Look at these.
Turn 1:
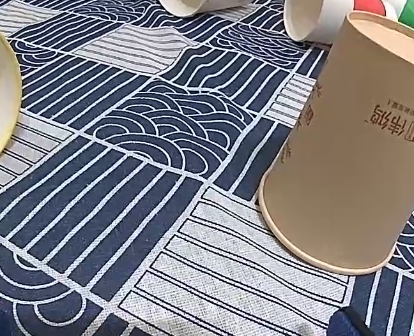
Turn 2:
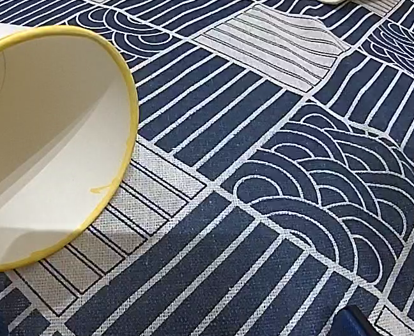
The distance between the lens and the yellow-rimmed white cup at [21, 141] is 0.115 metres.
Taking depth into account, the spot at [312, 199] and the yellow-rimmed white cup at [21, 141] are 0.106 metres apart.
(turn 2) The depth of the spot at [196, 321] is 0.113 metres.
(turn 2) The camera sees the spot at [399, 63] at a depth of 0.222 metres.
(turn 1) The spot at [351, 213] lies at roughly 0.136 metres from the camera.
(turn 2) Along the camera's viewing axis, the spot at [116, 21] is 0.224 metres out.
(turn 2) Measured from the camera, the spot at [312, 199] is 0.147 metres away.
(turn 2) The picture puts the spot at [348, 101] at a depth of 0.189 metres.
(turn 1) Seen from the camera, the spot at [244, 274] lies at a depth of 0.145 metres.
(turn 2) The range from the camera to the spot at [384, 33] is 0.247 metres.
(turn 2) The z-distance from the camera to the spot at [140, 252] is 0.127 metres.
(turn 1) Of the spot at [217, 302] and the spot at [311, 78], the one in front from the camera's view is the spot at [217, 302].
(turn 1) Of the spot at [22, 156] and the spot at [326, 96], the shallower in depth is the spot at [326, 96].
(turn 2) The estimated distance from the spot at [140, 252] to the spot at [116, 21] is 0.156 metres.
